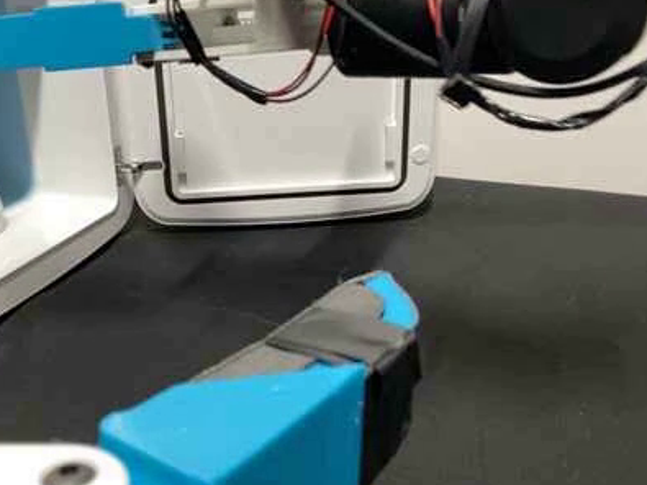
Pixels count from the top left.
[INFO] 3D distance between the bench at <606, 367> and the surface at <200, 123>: 37.4 centimeters.
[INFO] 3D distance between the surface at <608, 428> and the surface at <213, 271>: 29.8 centimeters.
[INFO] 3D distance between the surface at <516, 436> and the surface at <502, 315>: 13.0 centimeters.
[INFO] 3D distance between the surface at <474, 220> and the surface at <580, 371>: 25.1 centimeters.
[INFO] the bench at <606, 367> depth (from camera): 44.2 centimeters.
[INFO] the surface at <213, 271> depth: 56.5 centimeters.
